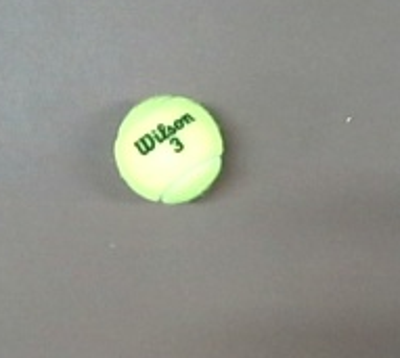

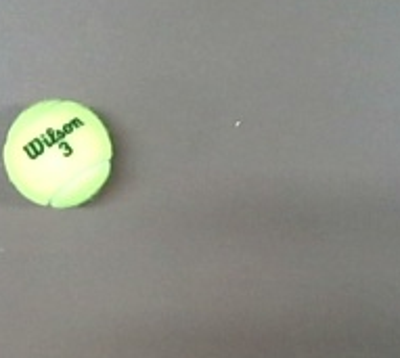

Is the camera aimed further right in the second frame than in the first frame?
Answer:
Yes.
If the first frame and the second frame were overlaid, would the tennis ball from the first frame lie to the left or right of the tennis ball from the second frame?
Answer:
Right.
